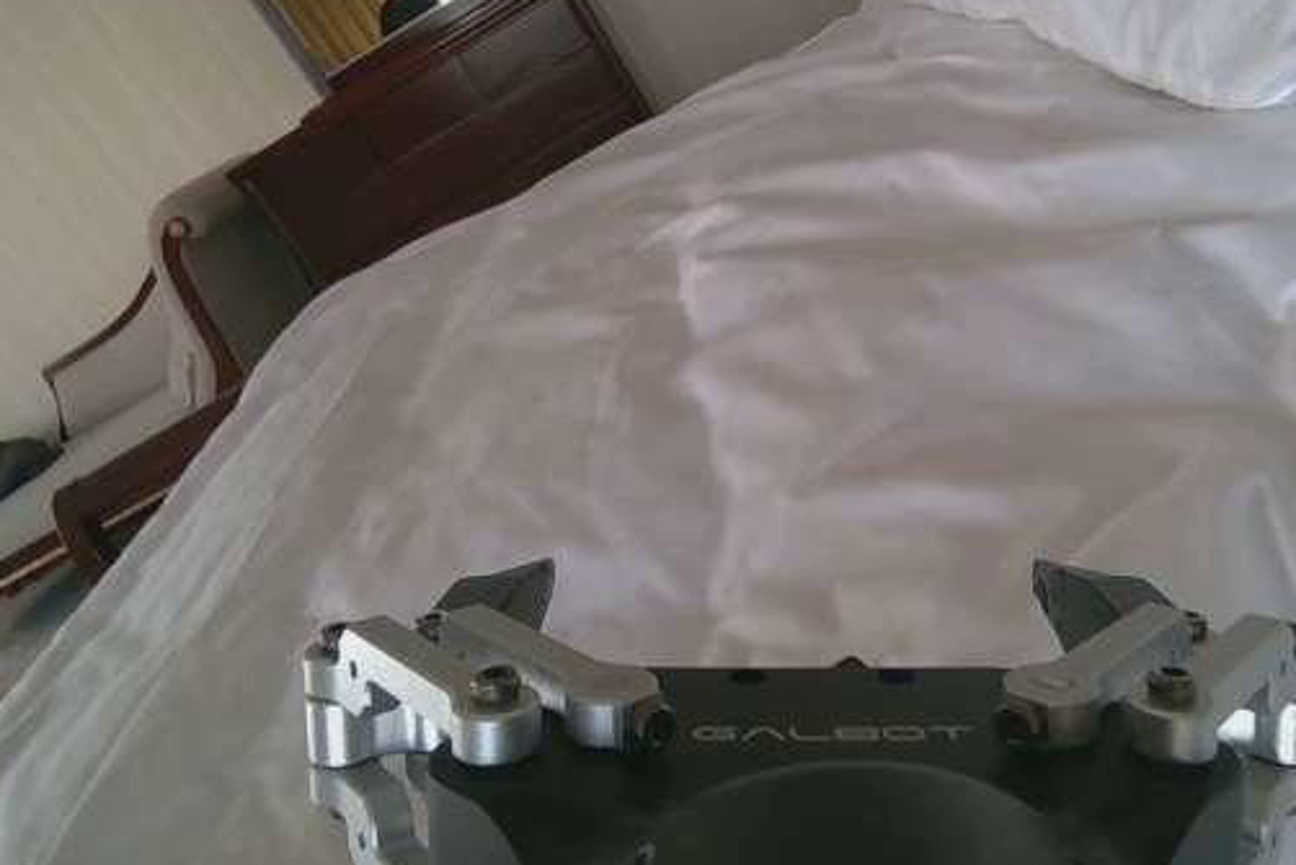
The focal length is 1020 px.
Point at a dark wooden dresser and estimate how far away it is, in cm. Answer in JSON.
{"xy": [509, 89], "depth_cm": 292.7}
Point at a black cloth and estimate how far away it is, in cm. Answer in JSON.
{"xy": [401, 11], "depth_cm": 321.9}
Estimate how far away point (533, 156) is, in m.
3.005
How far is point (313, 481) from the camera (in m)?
0.830
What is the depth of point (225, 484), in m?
0.974
